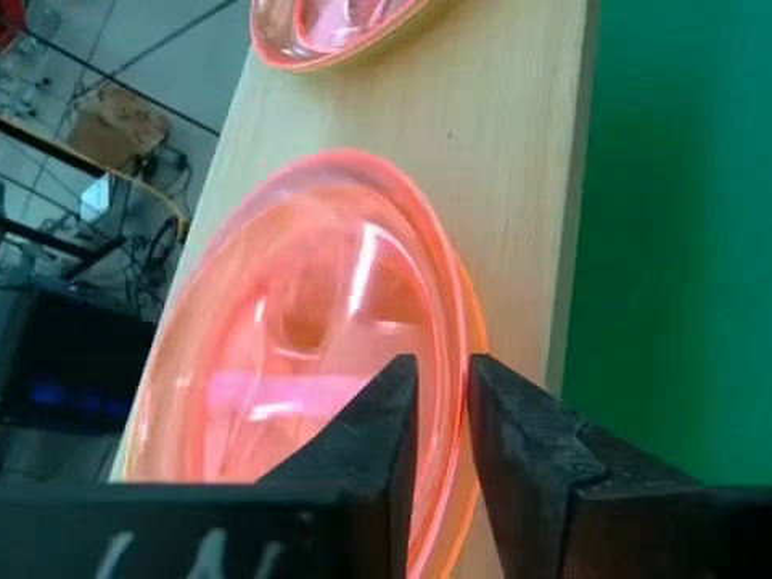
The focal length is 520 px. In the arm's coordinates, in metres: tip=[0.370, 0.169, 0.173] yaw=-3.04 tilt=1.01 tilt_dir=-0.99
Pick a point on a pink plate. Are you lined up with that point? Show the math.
Pink plate: at (309, 348)
Going straight down, the gripper lands at: (653, 487)
Error right in the picture ≈ -0.067 m
Error up in the picture ≈ 0.032 m
Picture right, in the arm's axes = (cos(yaw), sin(yaw)) = (cos(-3.04), sin(-3.04)) = (-0.995, -0.101)
Picture up, in the arm's axes = (-sin(yaw), cos(yaw)) = (0.101, -0.995)
Move = error right × picture right + error up × picture up = -0.067 × (-0.995, -0.101) + 0.032 × (0.101, -0.995) = (0.070, -0.025) m
New position = tip + move = (0.370, 0.169) + (0.070, -0.025) = (0.440, 0.144) m
Length of the move = √(0.070² + (-0.025)²) = 0.074 m
Lined up (within 0.02 m)? 0.074 ≥ 0.02, so no
